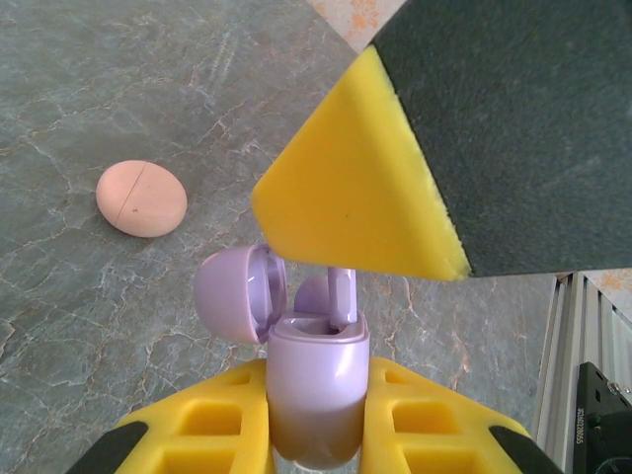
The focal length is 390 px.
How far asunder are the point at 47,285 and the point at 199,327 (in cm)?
7.6

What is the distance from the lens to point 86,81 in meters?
0.27

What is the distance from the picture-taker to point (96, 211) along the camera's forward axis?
8.62 inches

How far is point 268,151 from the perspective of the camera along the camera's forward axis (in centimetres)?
33.7

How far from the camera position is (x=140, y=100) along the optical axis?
0.944 feet

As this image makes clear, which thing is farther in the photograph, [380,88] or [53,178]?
[53,178]

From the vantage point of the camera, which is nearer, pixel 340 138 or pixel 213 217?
pixel 340 138

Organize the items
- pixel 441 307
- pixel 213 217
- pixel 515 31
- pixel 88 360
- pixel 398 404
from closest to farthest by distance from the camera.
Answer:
1. pixel 515 31
2. pixel 398 404
3. pixel 88 360
4. pixel 213 217
5. pixel 441 307

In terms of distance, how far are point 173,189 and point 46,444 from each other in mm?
139

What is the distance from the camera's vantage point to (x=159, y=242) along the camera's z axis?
0.23m

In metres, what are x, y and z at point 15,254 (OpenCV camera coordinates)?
(-0.142, 0.008, 0.184)

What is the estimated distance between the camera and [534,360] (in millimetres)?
382

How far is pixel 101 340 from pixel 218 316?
14.1cm

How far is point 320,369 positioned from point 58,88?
27.8 cm

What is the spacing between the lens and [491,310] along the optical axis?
0.39 meters

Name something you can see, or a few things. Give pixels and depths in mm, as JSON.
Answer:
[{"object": "lilac case", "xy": [316, 380], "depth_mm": 67}]

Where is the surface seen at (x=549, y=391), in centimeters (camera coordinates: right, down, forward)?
(24.4, 15.7, 39.4)

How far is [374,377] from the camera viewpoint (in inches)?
3.04
